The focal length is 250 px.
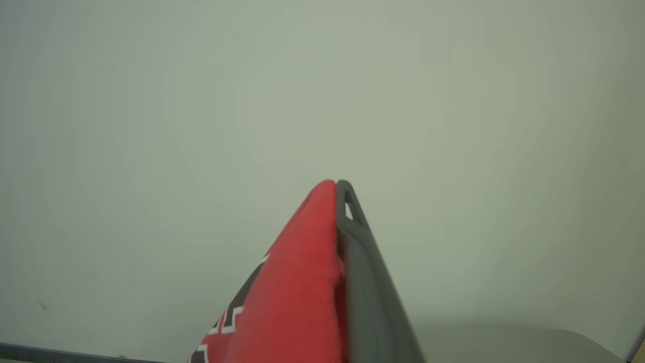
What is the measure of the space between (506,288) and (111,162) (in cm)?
104.8

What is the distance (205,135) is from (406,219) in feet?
1.615

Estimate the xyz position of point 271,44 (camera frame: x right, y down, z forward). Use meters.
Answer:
(-0.099, -0.260, 0.471)

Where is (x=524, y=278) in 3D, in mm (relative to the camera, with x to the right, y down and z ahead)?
(587, 286, 714)

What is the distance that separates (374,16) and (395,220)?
0.439m

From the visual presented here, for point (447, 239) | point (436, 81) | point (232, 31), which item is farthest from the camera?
point (447, 239)

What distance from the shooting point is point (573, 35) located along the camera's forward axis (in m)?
0.496

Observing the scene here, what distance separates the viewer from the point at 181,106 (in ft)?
1.592

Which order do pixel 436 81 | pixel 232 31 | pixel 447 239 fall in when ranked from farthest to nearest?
pixel 447 239
pixel 436 81
pixel 232 31

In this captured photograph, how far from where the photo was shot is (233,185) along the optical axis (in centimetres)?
54.2

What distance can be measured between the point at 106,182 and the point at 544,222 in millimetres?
1076

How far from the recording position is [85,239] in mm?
529

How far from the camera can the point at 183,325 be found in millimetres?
612

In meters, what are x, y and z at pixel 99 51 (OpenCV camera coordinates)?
(-0.416, -0.240, 0.441)

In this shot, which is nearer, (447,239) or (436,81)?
(436,81)

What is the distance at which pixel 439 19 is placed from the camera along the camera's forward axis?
48.7 cm

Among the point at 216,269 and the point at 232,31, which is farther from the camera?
the point at 216,269

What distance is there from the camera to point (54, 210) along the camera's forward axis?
1.656 ft

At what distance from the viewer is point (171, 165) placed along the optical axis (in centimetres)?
51.6

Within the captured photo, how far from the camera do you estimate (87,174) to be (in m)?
0.498

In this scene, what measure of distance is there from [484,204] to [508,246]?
15.9cm

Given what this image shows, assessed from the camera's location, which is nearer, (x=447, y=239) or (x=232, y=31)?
(x=232, y=31)

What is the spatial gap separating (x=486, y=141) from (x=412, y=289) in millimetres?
418
